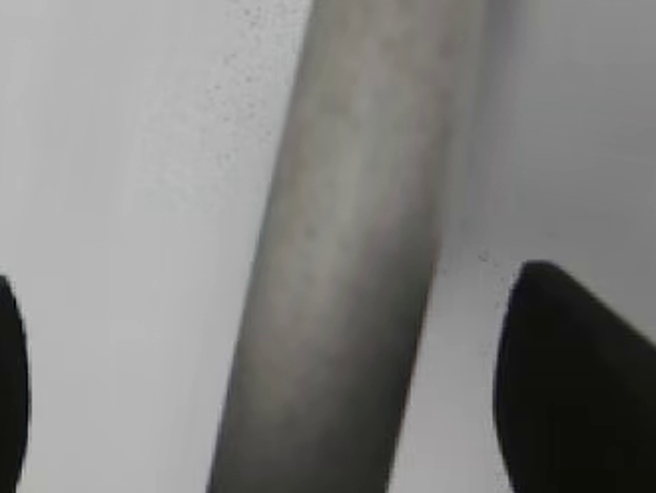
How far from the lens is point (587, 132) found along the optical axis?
246 mm

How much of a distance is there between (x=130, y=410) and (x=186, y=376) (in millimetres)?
19

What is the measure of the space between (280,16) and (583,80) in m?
0.076

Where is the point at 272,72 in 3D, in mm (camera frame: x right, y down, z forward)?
(-14, -43, 238)

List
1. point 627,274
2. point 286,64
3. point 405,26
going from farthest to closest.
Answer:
1. point 627,274
2. point 286,64
3. point 405,26

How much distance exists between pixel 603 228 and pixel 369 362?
0.175m

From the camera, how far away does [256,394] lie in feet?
0.318

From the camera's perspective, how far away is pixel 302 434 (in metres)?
0.096

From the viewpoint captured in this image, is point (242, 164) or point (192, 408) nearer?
point (242, 164)

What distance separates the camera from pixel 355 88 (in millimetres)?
91

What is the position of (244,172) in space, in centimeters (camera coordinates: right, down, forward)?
(-2.1, -1.9, 24.8)

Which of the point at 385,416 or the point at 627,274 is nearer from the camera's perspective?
the point at 385,416

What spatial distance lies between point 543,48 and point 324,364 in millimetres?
163

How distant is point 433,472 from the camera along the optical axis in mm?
287

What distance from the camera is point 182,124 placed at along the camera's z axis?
0.243 meters

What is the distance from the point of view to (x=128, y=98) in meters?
0.240

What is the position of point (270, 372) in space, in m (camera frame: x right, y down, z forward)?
(-0.006, 0.012, 0.096)

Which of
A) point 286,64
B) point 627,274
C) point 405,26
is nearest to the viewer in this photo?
point 405,26

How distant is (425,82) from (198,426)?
204mm

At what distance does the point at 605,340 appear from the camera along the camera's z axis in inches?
3.96

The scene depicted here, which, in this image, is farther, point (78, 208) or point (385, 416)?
point (78, 208)

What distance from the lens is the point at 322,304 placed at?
94mm
